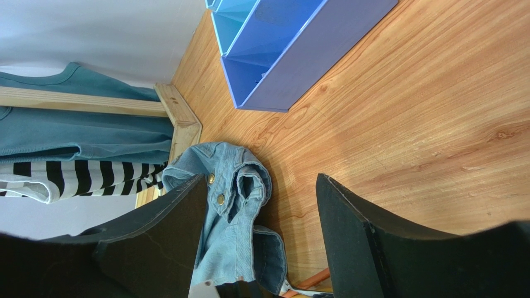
The left/right displacement of the denim jacket @ <242, 253> relative to the tool tip is 2 centimeters left.
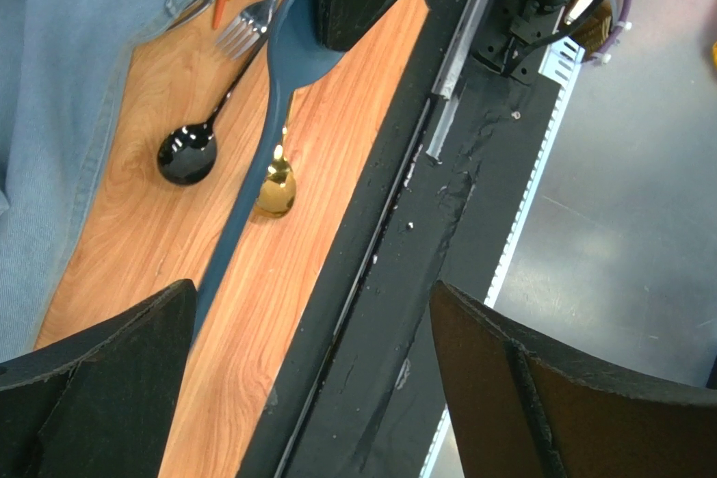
The left/right displacement of the gold spoon @ <274, 202> relative to the tool tip is 3 centimeters left.
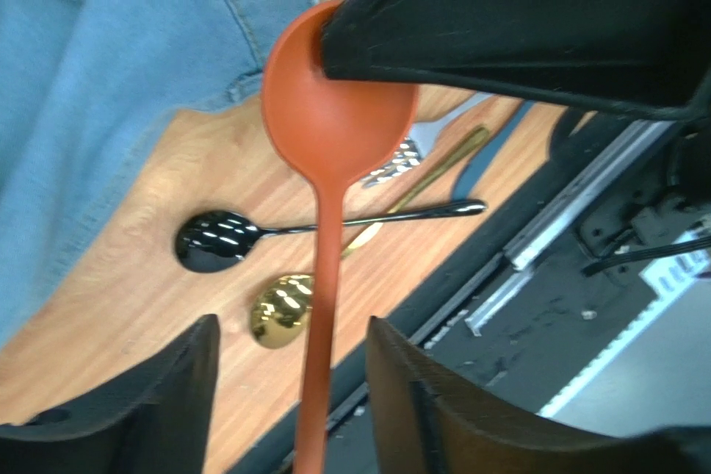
The left/right displacement of the black spoon @ <218, 236> relative to the tool tip is 5 centimeters left.
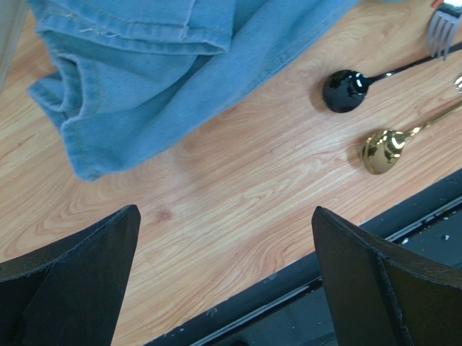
The left/right displacement of the gold spoon @ <382, 150> relative to the tool tip is 14 centimeters right.
